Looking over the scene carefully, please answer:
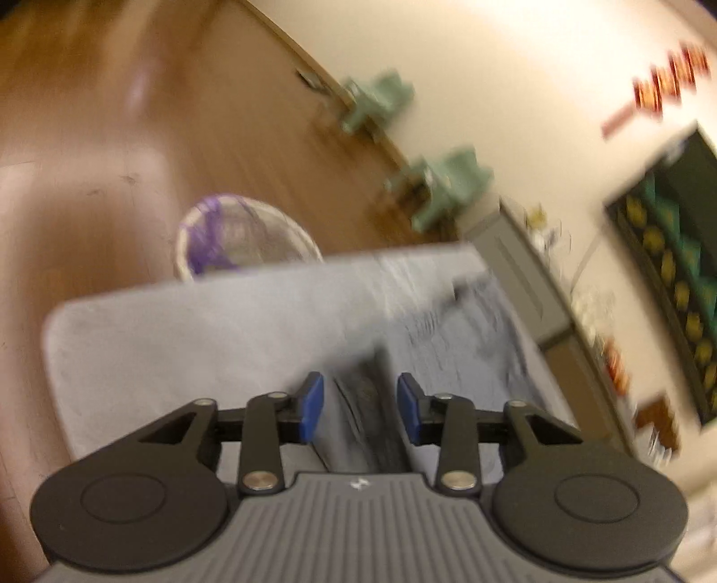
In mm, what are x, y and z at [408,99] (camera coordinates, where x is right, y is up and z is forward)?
(311, 1301, 1806)

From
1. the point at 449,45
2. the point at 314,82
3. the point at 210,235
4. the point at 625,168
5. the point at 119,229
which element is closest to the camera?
the point at 210,235

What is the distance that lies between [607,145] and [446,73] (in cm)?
103.0

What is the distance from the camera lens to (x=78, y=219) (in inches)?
22.00

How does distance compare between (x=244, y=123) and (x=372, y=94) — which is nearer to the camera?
(x=244, y=123)

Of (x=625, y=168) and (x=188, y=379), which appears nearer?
(x=188, y=379)

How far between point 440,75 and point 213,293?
6.807ft

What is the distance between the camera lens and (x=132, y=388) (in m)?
0.161

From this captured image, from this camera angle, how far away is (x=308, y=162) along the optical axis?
1.320 metres

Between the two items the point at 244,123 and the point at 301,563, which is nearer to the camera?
the point at 301,563

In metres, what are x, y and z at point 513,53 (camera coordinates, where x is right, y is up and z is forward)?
(0.872, 1.435, 1.338)

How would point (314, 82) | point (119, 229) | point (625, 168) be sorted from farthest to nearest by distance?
point (314, 82) → point (625, 168) → point (119, 229)

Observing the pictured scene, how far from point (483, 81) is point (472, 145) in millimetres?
413

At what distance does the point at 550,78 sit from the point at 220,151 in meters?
1.686

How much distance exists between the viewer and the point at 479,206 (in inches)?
67.97

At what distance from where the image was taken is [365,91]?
1.699m

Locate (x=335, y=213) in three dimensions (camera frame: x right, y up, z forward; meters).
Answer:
(-0.089, 0.351, 1.233)

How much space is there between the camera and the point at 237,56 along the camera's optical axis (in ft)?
5.098

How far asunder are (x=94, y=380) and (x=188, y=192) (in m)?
0.842

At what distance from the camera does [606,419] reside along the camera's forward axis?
1.175 m

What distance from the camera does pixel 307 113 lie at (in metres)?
1.611

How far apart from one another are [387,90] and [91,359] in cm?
215.9

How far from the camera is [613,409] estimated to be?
3.815 feet
